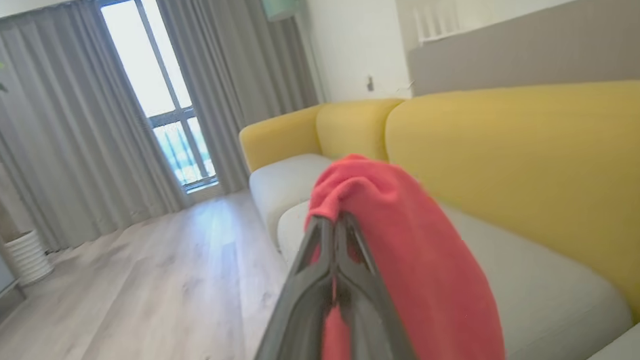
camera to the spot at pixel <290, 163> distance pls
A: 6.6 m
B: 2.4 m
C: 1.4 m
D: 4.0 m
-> B
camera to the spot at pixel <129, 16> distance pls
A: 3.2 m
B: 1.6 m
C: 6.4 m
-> A
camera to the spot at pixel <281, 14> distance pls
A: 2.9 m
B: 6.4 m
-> A
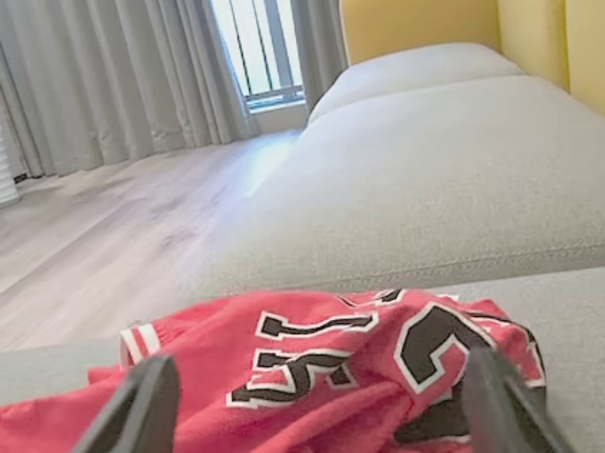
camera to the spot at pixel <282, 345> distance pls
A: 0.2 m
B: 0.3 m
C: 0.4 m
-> B
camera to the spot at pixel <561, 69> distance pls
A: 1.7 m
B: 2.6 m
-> A
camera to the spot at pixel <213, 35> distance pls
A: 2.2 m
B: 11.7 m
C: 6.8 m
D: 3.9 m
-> D
